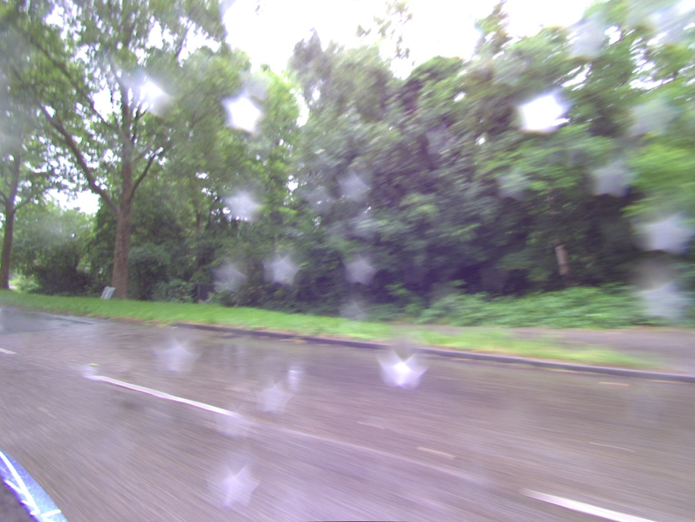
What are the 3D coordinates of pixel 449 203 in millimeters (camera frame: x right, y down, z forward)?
(3177, -1717, 13344)

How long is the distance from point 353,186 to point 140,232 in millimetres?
22204

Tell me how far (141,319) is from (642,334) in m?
11.8

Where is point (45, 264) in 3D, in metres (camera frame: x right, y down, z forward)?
(-27.09, 0.29, 39.73)

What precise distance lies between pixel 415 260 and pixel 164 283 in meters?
20.3

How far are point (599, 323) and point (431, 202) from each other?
5558 mm

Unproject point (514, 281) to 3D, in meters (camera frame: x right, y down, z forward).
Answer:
(5.82, 0.70, 14.96)

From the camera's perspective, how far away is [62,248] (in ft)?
120

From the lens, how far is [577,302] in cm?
1104

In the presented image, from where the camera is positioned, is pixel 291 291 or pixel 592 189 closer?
pixel 592 189

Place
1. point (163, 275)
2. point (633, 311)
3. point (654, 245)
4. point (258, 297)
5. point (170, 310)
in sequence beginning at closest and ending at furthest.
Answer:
1. point (633, 311)
2. point (170, 310)
3. point (654, 245)
4. point (258, 297)
5. point (163, 275)

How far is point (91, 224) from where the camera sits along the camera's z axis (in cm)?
3640

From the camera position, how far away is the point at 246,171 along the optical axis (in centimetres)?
1617

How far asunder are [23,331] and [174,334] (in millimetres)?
3266

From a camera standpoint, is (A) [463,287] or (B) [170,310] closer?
(B) [170,310]

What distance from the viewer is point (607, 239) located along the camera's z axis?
14389 mm

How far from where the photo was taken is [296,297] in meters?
19.1

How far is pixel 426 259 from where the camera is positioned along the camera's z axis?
541 inches

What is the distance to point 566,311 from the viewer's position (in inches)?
406

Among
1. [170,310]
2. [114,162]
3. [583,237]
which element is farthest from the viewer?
[114,162]

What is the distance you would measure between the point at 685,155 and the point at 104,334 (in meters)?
12.5

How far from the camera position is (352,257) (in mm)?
14577

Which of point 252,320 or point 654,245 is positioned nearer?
point 252,320
